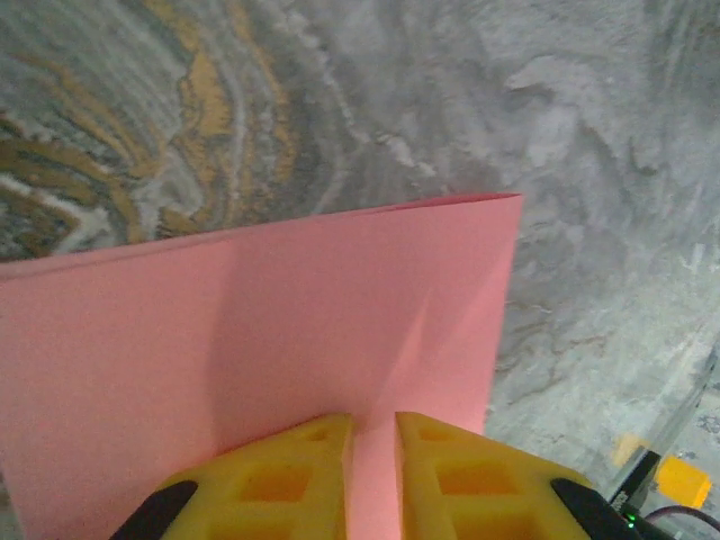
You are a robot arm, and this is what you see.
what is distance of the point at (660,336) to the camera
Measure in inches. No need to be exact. ~11in
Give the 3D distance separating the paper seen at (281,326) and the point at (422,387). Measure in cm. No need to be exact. ~5cm
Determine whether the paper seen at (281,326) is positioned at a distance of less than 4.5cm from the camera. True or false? false
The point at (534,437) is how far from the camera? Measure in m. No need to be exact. ~0.18m
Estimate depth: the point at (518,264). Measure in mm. ~125mm
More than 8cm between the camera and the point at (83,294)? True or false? false
